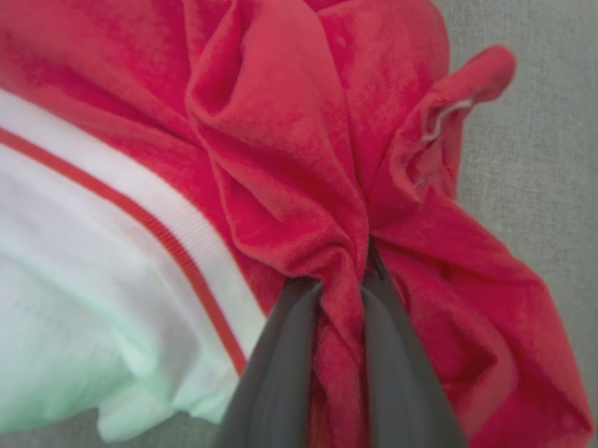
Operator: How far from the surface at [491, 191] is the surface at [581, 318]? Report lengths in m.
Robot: 0.064 m
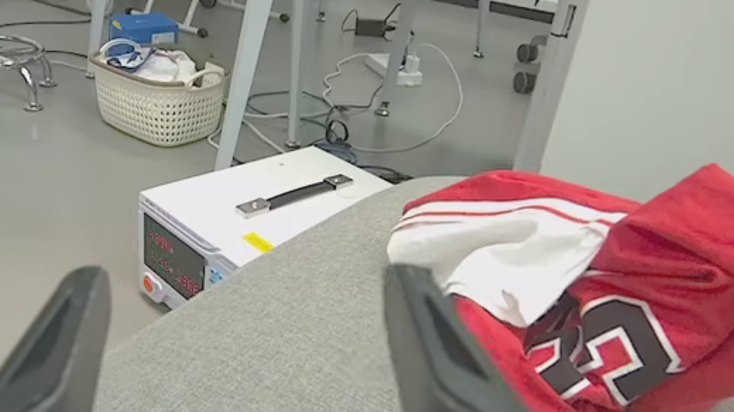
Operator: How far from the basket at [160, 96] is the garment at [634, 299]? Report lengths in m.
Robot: 1.251 m
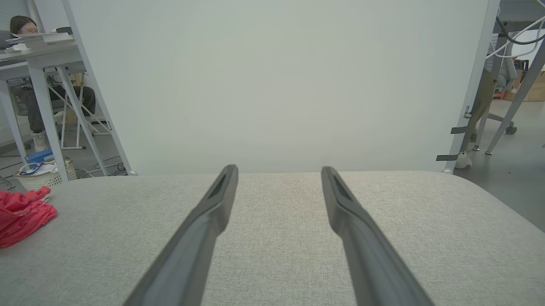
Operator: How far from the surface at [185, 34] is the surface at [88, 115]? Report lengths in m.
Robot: 2.619 m
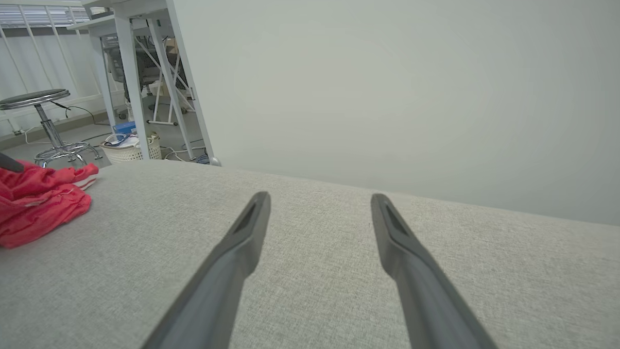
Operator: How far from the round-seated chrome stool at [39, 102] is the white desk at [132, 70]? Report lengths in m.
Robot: 0.723 m
